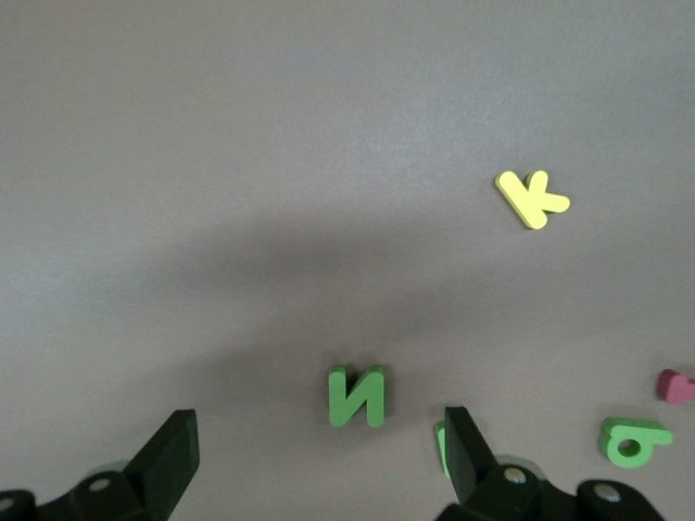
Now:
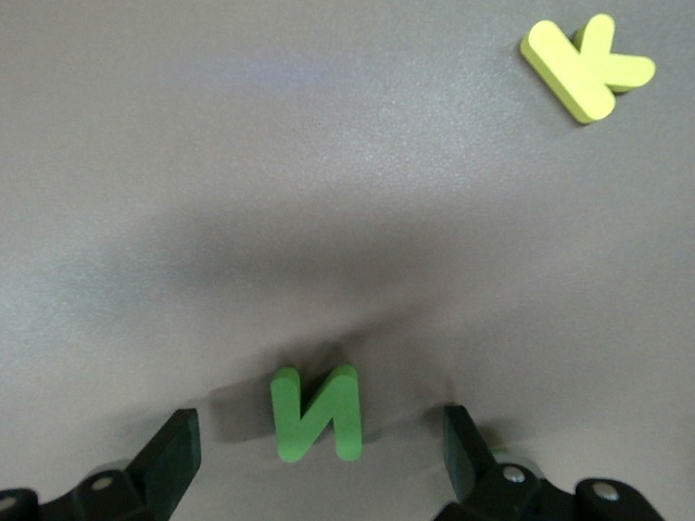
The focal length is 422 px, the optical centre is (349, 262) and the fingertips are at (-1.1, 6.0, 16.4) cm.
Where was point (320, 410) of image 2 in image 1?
[358, 394]
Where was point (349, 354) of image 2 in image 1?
[379, 359]
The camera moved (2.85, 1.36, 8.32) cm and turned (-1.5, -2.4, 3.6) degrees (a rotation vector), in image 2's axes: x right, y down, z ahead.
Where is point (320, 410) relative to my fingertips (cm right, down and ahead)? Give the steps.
In image 1: (358, 394)
Lens distortion: small
Without the rotation = (358, 394) rotated by (1.5, 2.4, -3.6) degrees = (383, 381)
Parallax in x = 383 - 320 = 63 px
Pixels from centre = 383 - 349 = 34 px
Depth = (focal length * move right - pixels from centre * move ahead) / parallax = (422 * 2.85 - 34 * 8.32) / 63 = (1202.7 - 282.88) / 63 = 919.82 / 63 = 14.6 cm
Right of the camera = (x - centre x) * depth / focal length = (320 - 349) * 14.6 / 422 = -1.0 cm
Down from the camera = (y - centre y) * depth / focal length = (410 - 262) * 14.6 / 422 = 5.1 cm
Offset = (right, down, depth) - fingertips = (-1.0, 5.1, 14.6) - (-1.1, 6.0, 16.4) = (0.1, -0.9, -1.8) cm
Would the fingertips close on that exact spot? maybe
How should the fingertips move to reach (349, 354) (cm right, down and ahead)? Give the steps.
In image 1: (379, 359)
Lens distortion: small
Without the rotation = (379, 359) rotated by (1.5, 2.4, -3.6) degrees = (402, 345)
Parallax in x = 402 - 349 = 53 px
Pixels from centre = 402 - 349 = 53 px
Depth = (focal length * move right - pixels from centre * move ahead) / parallax = (422 * 2.85 - 53 * 8.32) / 53 = (1202.7 - 440.96) / 53 = 761.74 / 53 = 14.4 cm
Right of the camera = (x - centre x) * depth / focal length = (349 - 349) * 14.4 / 422 = 0.0 cm
Down from the camera = (y - centre y) * depth / focal length = (354 - 262) * 14.4 / 422 = 3.1 cm
Offset = (right, down, depth) - fingertips = (0.0, 3.1, 14.4) - (-1.1, 6.0, 16.4) = (1.1, -2.9, -2.0) cm
Would the fingertips close on that exact spot? no
